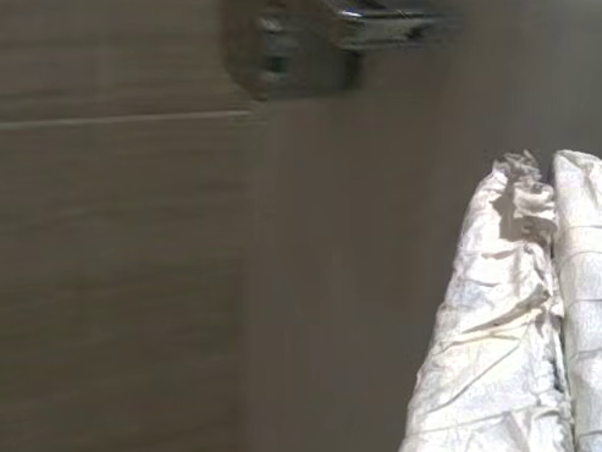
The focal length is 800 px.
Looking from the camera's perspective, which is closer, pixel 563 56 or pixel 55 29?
pixel 563 56

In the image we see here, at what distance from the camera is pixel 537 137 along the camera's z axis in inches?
6.32

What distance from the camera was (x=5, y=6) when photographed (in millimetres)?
391

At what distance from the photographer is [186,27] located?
0.423m

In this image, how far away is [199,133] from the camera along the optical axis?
1.484ft

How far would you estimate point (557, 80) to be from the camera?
0.154 metres

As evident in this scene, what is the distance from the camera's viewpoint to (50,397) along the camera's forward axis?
1.623ft

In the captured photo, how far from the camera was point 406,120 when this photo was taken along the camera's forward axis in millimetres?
193

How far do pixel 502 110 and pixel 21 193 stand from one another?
32.6 cm

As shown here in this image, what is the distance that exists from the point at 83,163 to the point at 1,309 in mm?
92

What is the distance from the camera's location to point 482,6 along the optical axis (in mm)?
158

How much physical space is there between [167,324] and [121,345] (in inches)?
1.10

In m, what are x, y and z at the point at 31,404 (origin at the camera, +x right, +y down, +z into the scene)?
(-0.149, 0.102, 0.492)

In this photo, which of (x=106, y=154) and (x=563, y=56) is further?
(x=106, y=154)

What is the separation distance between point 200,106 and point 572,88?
31.2 cm

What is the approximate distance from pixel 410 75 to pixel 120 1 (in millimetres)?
256

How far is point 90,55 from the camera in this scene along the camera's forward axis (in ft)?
1.359

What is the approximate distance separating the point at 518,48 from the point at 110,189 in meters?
0.328

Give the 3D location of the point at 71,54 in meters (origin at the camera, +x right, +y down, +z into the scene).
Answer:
(-0.107, -0.083, 0.411)

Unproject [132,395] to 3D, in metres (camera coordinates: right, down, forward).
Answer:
(-0.099, 0.103, 0.516)
